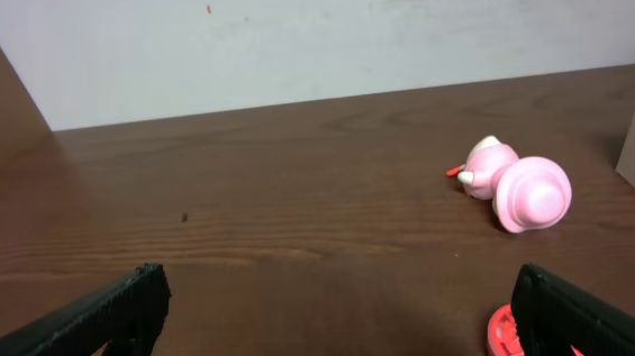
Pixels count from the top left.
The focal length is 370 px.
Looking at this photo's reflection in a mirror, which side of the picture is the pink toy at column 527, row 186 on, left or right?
left
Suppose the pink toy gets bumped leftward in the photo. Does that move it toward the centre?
yes
